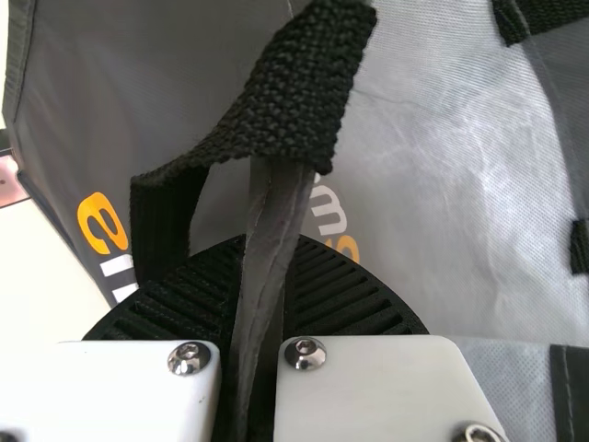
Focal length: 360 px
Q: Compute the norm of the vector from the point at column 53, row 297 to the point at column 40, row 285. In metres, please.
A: 0.017m
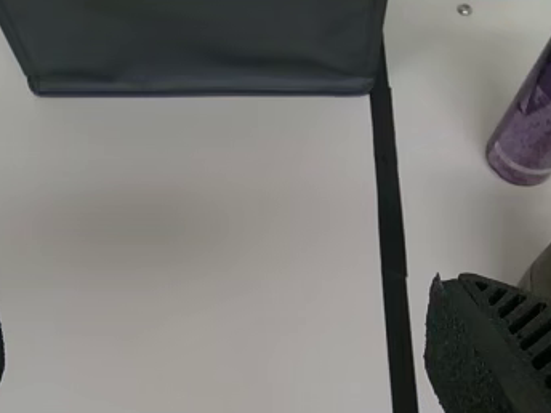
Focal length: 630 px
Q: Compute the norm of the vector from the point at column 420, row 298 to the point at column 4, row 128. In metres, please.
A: 0.362m
